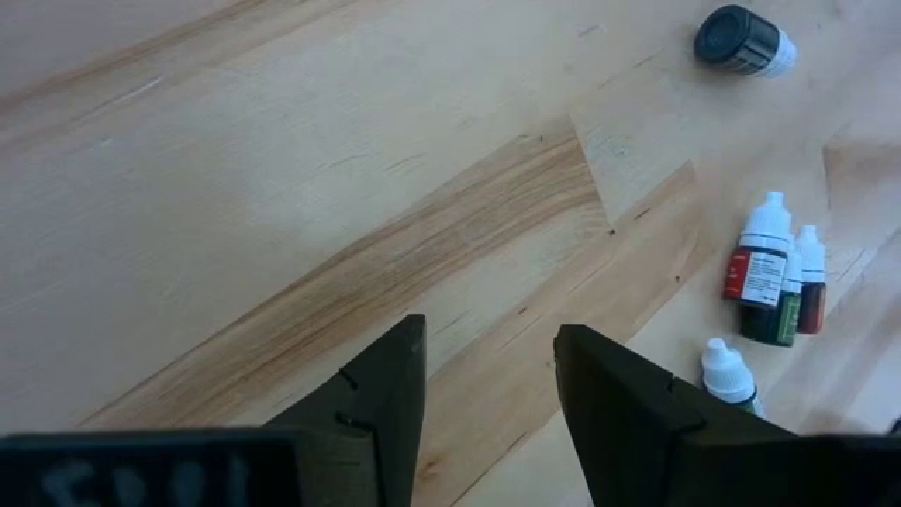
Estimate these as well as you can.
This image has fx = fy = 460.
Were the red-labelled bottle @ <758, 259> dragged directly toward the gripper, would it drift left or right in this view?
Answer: left
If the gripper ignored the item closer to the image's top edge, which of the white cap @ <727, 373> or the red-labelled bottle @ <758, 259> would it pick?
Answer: the white cap
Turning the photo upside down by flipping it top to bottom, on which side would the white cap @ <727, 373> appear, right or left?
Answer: right
